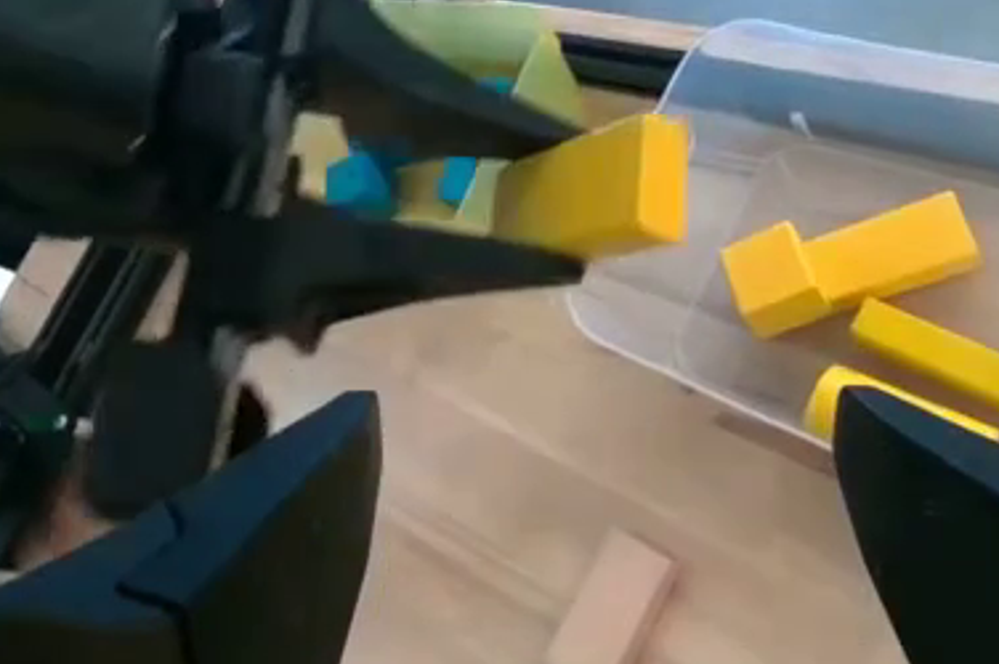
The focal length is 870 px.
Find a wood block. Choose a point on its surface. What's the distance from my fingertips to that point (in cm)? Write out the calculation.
Where the fingertips would meet: at (615, 423), depth ≈ 10.9 cm
Wood block: at (620, 596), depth ≈ 34.6 cm
Forward = object depth − fingertip depth = 34.6 − 10.9 = 23.7 cm
Right of the fingertips ≈ 2.5 cm
Down from the fingertips ≈ 11.0 cm
Total distance = √(forward² + right² + down²) = √(23.7² + 2.5² + 11.0²) = 26.2 cm
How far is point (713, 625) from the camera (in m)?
0.337
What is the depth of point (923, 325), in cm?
31.3
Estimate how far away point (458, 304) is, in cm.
46.4
